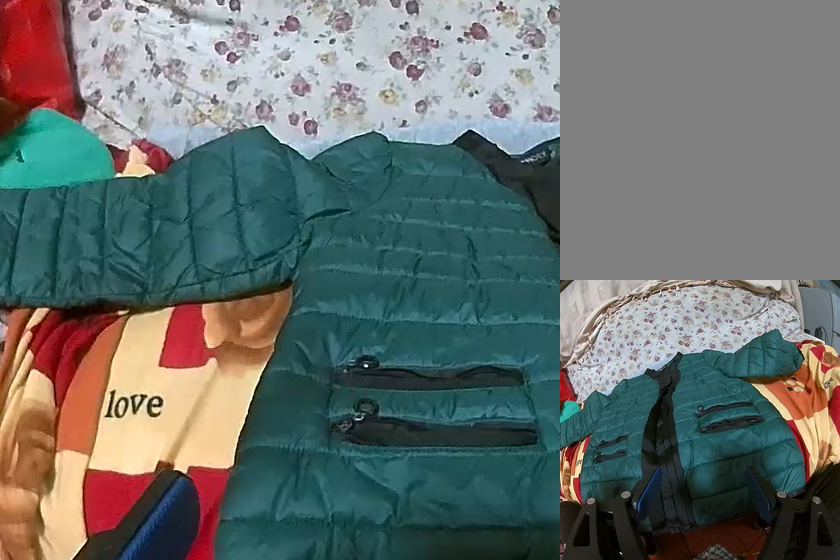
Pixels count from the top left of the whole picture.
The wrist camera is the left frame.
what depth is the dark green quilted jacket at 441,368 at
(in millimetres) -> About 297mm.
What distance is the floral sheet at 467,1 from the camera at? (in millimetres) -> Looks like 594mm.
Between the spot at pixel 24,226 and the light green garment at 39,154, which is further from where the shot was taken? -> The light green garment at 39,154 is the more distant one.
